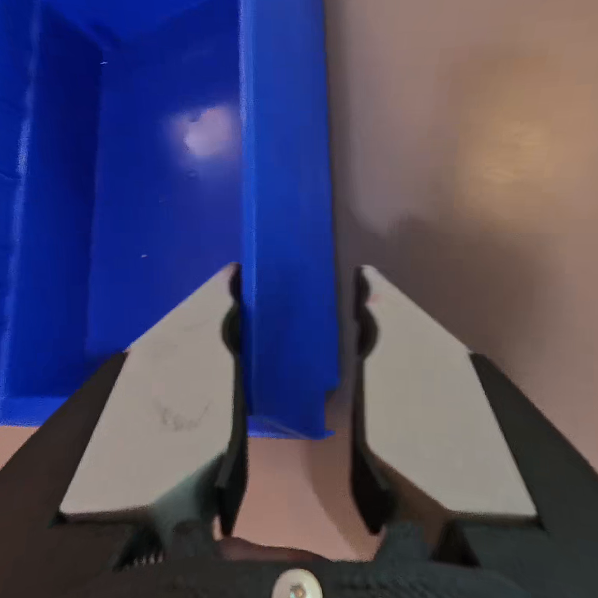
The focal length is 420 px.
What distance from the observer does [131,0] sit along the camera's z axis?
0.290 meters

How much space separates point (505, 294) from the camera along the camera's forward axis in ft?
0.584

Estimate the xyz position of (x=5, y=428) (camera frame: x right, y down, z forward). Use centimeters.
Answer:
(-22.4, 9.9, 31.9)

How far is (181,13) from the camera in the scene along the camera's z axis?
298mm

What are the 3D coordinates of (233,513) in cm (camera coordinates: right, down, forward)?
(-1.2, 4.1, 7.8)

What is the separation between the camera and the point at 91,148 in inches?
12.24

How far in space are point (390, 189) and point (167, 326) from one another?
0.147m

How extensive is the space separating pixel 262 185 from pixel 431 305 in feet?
0.330

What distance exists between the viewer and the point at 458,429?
0.075 m

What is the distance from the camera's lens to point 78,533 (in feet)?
0.195

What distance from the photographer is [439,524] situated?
0.062 meters

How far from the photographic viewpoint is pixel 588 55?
0.179 meters

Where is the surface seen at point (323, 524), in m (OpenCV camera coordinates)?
(0.012, 0.107, 0.196)

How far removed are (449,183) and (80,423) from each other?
0.181 meters

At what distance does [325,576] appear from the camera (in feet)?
0.167
